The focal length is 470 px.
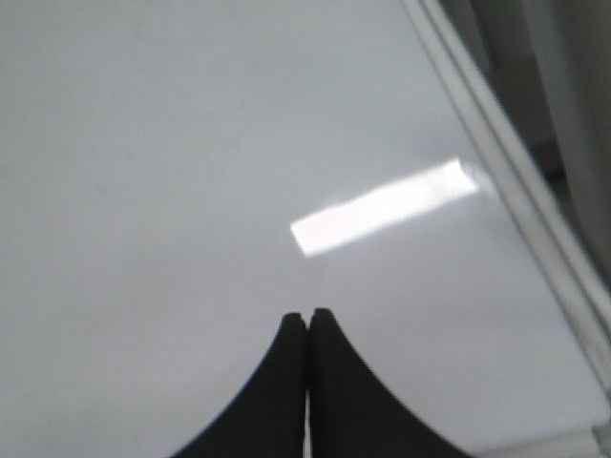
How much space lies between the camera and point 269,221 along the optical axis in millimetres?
263

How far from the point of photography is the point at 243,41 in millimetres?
322

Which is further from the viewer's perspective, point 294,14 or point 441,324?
point 294,14

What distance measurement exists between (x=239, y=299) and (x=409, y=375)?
0.096 meters

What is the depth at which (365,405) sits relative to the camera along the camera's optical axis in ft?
0.243

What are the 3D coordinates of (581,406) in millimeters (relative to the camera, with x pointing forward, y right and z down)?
(184, 107, 73)

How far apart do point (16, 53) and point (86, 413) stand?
0.311 meters

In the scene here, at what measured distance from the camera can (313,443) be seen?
97mm

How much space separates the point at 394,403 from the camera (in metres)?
0.075

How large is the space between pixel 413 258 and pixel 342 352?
14.7 centimetres

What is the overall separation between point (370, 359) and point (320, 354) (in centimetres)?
13.6

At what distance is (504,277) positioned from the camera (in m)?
0.214

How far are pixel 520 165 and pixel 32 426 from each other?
0.289 m

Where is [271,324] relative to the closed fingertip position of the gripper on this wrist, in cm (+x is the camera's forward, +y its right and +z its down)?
(12.3, -2.0, 2.2)

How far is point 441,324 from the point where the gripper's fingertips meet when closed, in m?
0.115

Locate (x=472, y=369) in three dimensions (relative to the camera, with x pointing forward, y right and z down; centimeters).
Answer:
(20.3, 7.0, 6.5)

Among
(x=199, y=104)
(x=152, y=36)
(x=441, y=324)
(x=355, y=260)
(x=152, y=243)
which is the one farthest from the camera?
(x=152, y=36)

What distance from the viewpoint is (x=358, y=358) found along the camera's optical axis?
0.090 meters

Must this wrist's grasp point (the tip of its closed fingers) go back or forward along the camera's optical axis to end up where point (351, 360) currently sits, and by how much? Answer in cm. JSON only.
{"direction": "back", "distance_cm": 2.8}

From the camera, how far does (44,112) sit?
0.355 m

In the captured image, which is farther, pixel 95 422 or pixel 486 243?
pixel 95 422

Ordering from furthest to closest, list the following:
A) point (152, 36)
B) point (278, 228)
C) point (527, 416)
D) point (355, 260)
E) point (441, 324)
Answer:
point (152, 36) → point (278, 228) → point (355, 260) → point (441, 324) → point (527, 416)

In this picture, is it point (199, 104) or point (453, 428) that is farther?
point (199, 104)

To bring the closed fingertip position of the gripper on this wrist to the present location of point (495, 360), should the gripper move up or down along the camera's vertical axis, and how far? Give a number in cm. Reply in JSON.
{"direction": "down", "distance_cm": 2.9}

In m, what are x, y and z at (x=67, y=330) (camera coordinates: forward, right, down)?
(0.273, -0.140, 0.065)

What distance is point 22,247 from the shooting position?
309 mm

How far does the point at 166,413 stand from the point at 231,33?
0.807 feet
